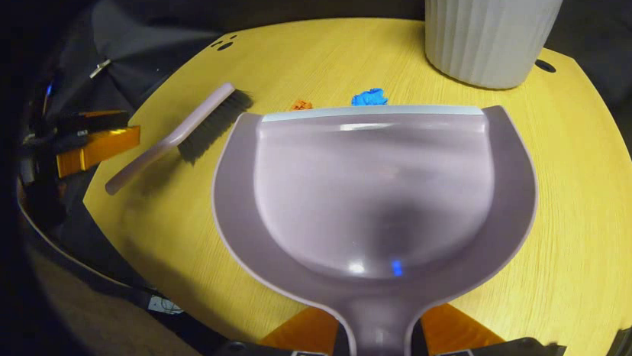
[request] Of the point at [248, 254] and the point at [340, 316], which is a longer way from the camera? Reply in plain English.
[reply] Comparing how far the point at [248, 254] and the point at [340, 316] are from the camera, the farther is the point at [248, 254].
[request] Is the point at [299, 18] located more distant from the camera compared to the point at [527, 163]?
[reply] Yes
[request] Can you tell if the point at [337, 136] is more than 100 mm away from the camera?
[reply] Yes
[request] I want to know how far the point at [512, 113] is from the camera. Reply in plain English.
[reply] Looking through the camera, the point at [512, 113] is about 250 mm away.
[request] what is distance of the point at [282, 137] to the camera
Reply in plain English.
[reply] Relative to the camera, the point at [282, 137] sits at a depth of 204 mm.
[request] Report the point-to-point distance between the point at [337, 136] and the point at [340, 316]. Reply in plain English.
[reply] Straight-line distance, the point at [337, 136] to the point at [340, 316]: 142 mm.
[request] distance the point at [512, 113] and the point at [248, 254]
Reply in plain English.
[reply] The direct distance between the point at [512, 113] and the point at [248, 254] works out to 368 mm.
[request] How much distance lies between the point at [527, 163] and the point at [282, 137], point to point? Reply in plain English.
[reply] In the real scene, the point at [527, 163] and the point at [282, 137] are separated by 187 mm, point to point.
